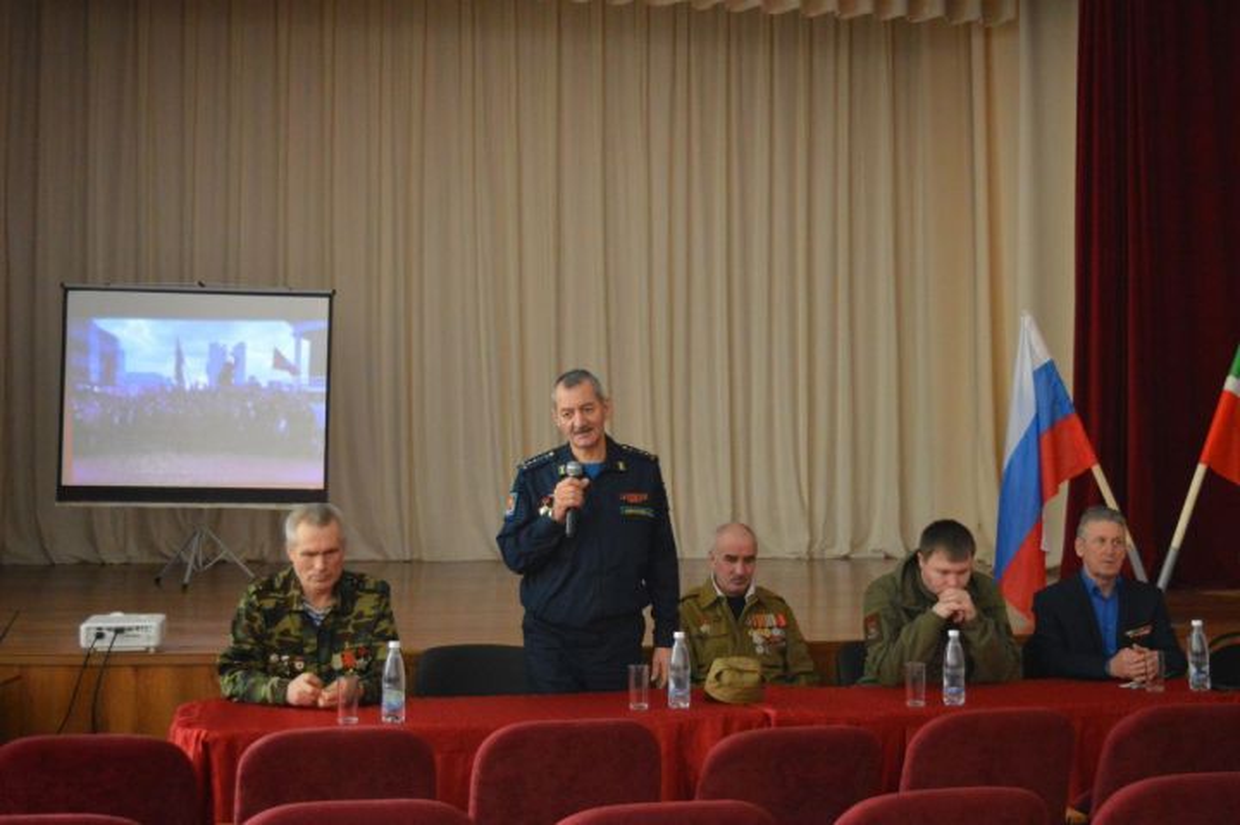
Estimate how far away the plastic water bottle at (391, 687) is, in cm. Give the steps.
Edge pixels: (394, 640), (393, 724)
Actual size ≈ 21.4 cm
Size in pixels = √((394 - 393)² + (724 - 640)²) = 84 px
Focal length ≈ 1510 px
Depth = focal length · actual size / size in pixels = 1510 · 21.4 / 84 = 384.7 cm
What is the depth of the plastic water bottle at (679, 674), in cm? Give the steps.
Edge pixels: (679, 630), (679, 709)
Actual size ≈ 21.6 cm
Size in pixels = 709 - 630 = 79 px
Depth = focal length · actual size / size in pixels = 1510 · 21.6 / 79 = 412.9 cm
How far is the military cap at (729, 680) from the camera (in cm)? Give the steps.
Edge pixels: (703, 681), (762, 680)
Actual size ≈ 15.9 cm
Size in pixels = √((762 - 703)² + (681 - 680)²) = 59 px
Depth = focal length · actual size / size in pixels = 1510 · 15.9 / 59 = 406.9 cm
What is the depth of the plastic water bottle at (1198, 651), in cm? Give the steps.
Edge pixels: (1197, 618), (1199, 691)
Actual size ≈ 21.5 cm
Size in pixels = √((1199 - 1197)² + (691 - 618)²) = 73 px
Depth = focal length · actual size / size in pixels = 1510 · 21.5 / 73 = 444.7 cm
